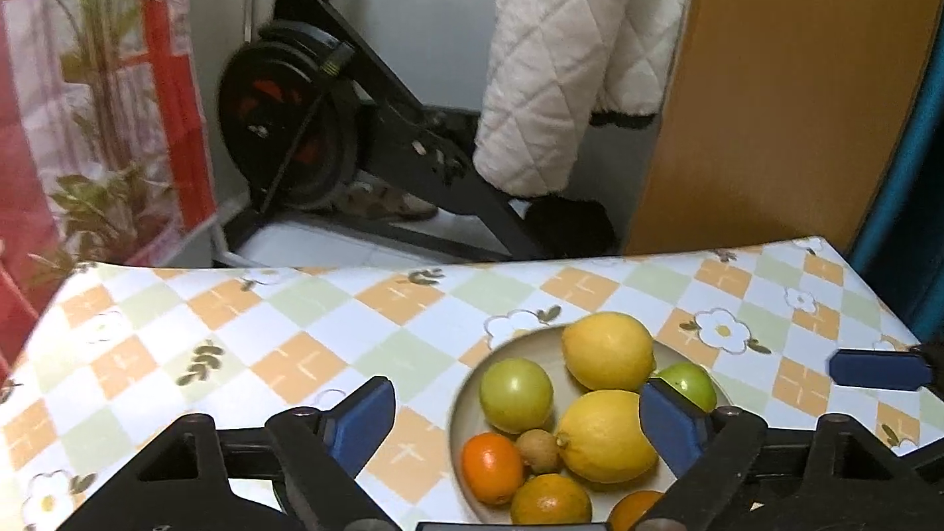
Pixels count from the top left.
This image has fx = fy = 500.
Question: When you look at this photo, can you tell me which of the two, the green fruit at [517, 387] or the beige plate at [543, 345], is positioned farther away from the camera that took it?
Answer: the beige plate

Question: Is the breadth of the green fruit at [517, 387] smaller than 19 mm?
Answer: no

